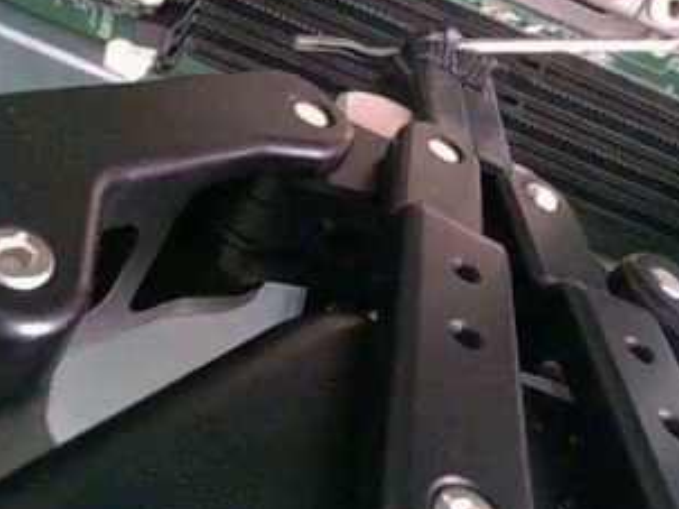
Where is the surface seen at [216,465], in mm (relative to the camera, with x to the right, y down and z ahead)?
(-9, 16, 71)

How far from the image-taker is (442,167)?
11.4 cm

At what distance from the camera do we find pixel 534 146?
19.0cm

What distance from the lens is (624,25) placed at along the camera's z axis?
167 mm

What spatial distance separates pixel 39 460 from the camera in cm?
6.8

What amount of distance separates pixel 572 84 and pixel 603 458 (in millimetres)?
108

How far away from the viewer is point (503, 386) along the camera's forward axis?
0.260 feet

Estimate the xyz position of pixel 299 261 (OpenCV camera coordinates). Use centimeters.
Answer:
(-0.5, 0.1, 11.2)

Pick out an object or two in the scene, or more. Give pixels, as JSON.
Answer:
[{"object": "thin wire locking lever", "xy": [597, 45]}]

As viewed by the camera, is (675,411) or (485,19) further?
(485,19)

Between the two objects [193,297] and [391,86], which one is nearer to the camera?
[193,297]

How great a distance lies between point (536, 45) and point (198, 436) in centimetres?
12.2

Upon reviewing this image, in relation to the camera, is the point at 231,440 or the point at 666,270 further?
the point at 666,270

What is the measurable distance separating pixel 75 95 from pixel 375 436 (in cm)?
4.9

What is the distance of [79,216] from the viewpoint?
0.08 meters

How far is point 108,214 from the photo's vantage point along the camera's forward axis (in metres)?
0.09

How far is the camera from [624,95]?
175 mm

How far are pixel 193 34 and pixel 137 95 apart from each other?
0.309ft
